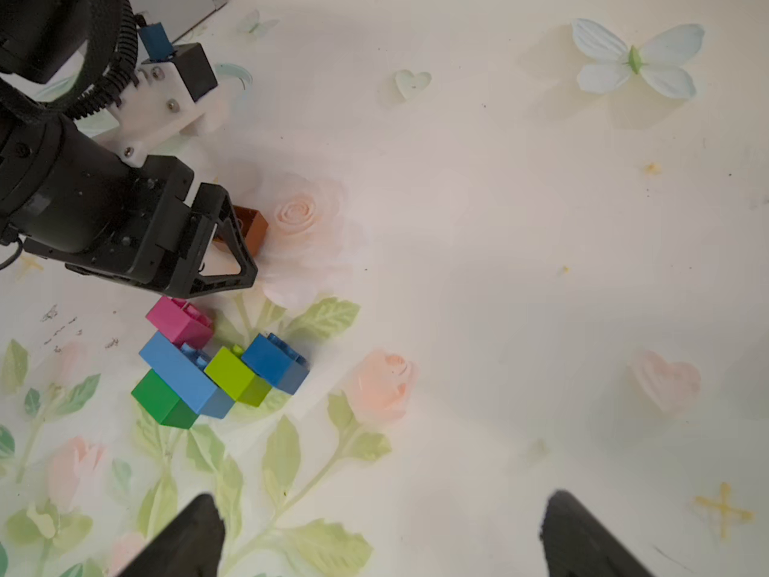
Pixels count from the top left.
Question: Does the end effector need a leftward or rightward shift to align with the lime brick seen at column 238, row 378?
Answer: Left.

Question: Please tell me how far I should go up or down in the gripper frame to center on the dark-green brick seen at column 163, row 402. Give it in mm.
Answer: It's 98 mm down.

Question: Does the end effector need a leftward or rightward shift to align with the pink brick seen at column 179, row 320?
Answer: Left.

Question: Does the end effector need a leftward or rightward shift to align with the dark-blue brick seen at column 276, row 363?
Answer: Left.

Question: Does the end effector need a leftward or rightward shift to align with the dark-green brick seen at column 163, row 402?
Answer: Left.

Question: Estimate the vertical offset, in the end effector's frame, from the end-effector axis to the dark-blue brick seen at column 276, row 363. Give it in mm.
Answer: It's 76 mm down in the gripper's frame.

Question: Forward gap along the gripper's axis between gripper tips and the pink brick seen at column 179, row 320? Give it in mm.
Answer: 178 mm ahead.

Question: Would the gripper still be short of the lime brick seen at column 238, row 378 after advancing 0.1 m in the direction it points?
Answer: yes

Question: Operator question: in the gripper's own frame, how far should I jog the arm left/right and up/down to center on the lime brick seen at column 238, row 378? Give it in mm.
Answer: The sideways and vertical offset from the gripper's axis to the lime brick seen at column 238, row 378 is 93 mm left and 83 mm down.

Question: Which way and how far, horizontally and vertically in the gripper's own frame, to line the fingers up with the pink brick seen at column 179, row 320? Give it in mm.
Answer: The gripper should go 144 mm left and 66 mm down.

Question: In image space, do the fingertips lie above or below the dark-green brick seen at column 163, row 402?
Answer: In the frame, the fingertips are below the dark-green brick seen at column 163, row 402.

